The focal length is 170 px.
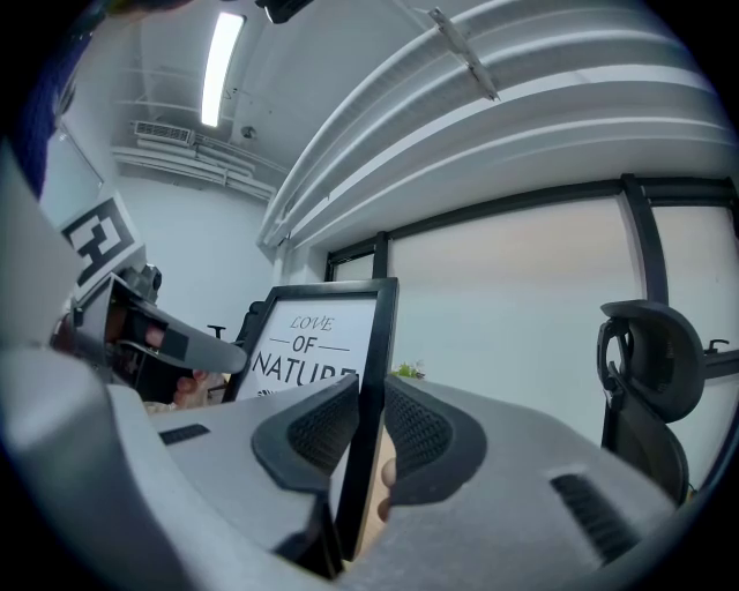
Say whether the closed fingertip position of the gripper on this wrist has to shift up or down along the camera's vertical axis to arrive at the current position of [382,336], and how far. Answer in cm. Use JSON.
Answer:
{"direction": "up", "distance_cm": 1.9}

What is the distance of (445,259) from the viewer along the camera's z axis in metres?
1.079

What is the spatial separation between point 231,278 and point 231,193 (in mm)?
1367

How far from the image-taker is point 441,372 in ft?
3.218

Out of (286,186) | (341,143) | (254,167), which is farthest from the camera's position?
(254,167)

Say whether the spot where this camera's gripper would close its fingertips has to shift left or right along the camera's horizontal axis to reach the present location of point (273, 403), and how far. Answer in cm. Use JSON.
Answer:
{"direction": "left", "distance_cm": 3.8}

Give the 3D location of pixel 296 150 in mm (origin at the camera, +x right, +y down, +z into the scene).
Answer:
(-1110, -2005, 1981)

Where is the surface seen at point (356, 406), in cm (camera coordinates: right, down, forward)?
(-1.1, 7.5, 9.8)

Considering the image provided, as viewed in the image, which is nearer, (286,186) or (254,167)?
(286,186)

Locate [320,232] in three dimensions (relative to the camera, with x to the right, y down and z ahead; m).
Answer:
(-0.583, -0.632, 1.818)

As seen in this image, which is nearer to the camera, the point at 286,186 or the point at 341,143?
the point at 341,143

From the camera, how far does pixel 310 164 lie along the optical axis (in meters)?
0.925

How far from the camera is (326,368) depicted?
0.123 metres

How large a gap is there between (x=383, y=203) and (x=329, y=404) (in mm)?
1231

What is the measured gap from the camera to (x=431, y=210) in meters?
1.062

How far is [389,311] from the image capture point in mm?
130

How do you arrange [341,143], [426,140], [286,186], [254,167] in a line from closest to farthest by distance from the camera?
[426,140] < [341,143] < [286,186] < [254,167]

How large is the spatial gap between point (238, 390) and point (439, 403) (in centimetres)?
17.4

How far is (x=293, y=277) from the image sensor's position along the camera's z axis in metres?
2.239

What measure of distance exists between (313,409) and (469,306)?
1042 mm

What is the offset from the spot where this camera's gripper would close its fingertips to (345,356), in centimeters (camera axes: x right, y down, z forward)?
(-1.4, -0.3, 1.7)

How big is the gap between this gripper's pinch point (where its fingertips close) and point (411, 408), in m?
0.041

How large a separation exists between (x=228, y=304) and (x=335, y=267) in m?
1.670

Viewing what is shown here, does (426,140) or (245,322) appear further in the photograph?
(245,322)

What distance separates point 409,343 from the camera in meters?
1.189

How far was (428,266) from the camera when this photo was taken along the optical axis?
1.165 meters

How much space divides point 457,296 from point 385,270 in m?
0.628
